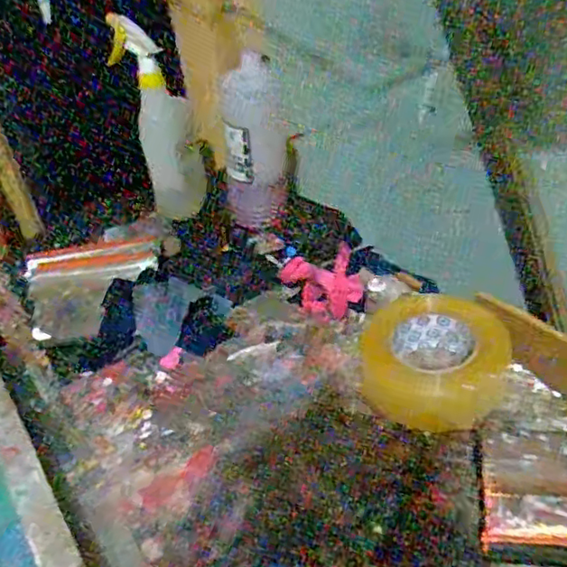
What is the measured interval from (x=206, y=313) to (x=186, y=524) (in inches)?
9.66

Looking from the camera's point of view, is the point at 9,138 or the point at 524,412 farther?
the point at 9,138

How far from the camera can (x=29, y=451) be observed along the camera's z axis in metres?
0.53

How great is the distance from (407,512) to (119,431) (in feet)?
0.93

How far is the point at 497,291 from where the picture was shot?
98.4 cm

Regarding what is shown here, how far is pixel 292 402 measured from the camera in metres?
0.60

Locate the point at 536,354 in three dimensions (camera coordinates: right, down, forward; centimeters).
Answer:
(24.9, 7.0, 58.7)

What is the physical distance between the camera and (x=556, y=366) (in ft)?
1.89

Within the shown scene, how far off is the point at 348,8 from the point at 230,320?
55.4 cm

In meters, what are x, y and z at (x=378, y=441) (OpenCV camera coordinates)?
(0.088, 0.146, 0.555)

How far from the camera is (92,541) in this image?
1.570ft

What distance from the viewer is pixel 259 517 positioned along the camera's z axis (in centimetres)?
50.5

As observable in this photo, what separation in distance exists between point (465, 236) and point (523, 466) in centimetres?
59.1

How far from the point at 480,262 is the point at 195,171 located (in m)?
0.49

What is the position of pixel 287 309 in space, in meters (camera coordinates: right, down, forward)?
(0.005, 0.030, 0.698)

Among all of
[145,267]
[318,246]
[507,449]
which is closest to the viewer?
[507,449]

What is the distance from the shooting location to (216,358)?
2.120 ft

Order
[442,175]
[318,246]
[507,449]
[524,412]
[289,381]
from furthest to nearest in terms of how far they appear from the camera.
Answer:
1. [442,175]
2. [318,246]
3. [289,381]
4. [524,412]
5. [507,449]

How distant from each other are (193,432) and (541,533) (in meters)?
0.31

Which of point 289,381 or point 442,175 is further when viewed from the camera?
point 442,175

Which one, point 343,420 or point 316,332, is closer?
point 343,420

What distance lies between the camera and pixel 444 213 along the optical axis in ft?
3.34

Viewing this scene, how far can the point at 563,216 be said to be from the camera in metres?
0.84
